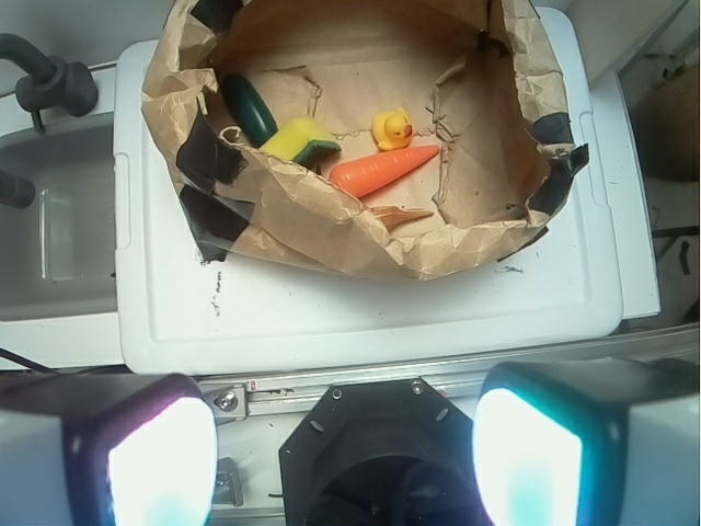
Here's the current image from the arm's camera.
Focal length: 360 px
How far away does the yellow duck @ (391,129) sit from the point where this was shot? (in centimetres) Number only.
27.8
Depth to the carrot @ (382,170), please. (in centimetres) Number only.
28.1
Straight-line distance, the yellow duck @ (391,129) to the carrot @ (382,170)? (in centimetres) Number only.
3.2
The spot at pixel (210,170) or the spot at pixel (349,59): which one is nearer the camera?
spot at pixel (210,170)
Please verify whether the lens is less than 10 cm from the spot at pixel (152,359). Answer yes or no.
No.
Report the point-to-point distance between the spot at pixel (152,359) and the spot at pixel (210,170). (in centimetres) Number only.
18.1
Find the distance between the spot at pixel (584,232) and the camera. (in centimetres) Number only.
28.4
